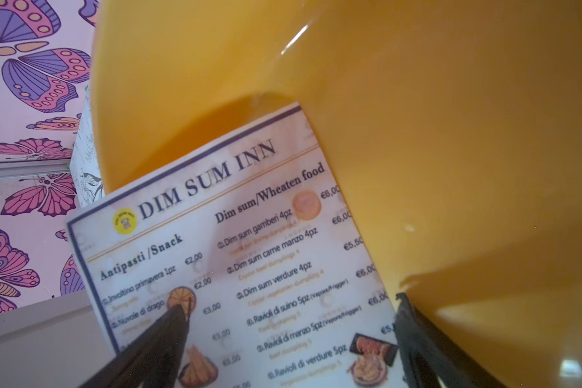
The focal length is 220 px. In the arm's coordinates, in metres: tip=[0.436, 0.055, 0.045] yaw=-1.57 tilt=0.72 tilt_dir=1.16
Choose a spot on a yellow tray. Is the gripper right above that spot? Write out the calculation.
Yellow tray: pixel (450, 97)
Where the gripper would land: (303, 306)
Gap right in the image ≈ 0.044 m
Gap up in the image ≈ 0.085 m
Image right, in the arm's axes = (cos(yaw), sin(yaw)) = (cos(-1.57), sin(-1.57)) = (0.001, -1.000)
Image up, in the arm's axes = (-sin(yaw), cos(yaw)) = (1.000, 0.001)
Move = gap right × image right + gap up × image up = 0.044 × (0.001, -1.000) + 0.085 × (1.000, 0.001) = (0.085, -0.044) m
New position = tip + move = (0.436, 0.055) + (0.085, -0.044) = (0.521, 0.011) m
Length of the move = √(0.085² + (-0.044)²) = 0.096 m
Lined up (within 0.02 m)? 0.096 ≥ 0.02, so no
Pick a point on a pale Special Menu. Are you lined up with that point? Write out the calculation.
Pale Special Menu: pixel (228, 235)
Where the gripper would land: (303, 306)
Gap right in the image ≈ -0.037 m
Gap up in the image ≈ 0.027 m
Image right, in the arm's axes = (cos(yaw), sin(yaw)) = (cos(-1.57), sin(-1.57)) = (0.001, -1.000)
Image up, in the arm's axes = (-sin(yaw), cos(yaw)) = (1.000, 0.001)
Move = gap right × image right + gap up × image up = -0.037 × (0.001, -1.000) + 0.027 × (1.000, 0.001) = (0.027, 0.037) m
New position = tip + move = (0.436, 0.055) + (0.027, 0.037) = (0.463, 0.092) m
Length of the move = √(0.027² + 0.037²) = 0.046 m
Lined up (within 0.02 m)? 0.046 ≥ 0.02, so no
